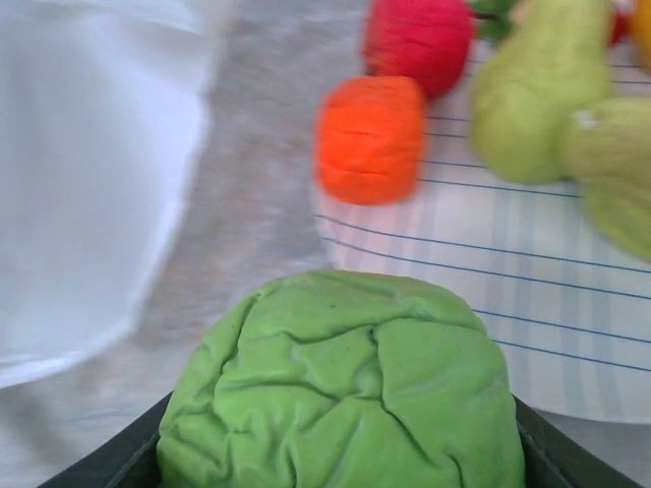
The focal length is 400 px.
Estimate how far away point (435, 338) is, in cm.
7.3
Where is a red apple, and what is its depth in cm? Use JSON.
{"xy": [419, 41], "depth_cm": 19.6}
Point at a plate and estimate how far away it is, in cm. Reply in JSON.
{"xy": [529, 305], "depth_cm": 17.7}
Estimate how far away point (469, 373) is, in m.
0.069
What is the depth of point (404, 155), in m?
0.173
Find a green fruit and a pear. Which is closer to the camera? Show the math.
Green fruit: pixel (341, 402), depth ≈ 6.5 cm
Pear: pixel (538, 86), depth ≈ 16.0 cm
Depths: 6.5 < 16.0
Answer: green fruit
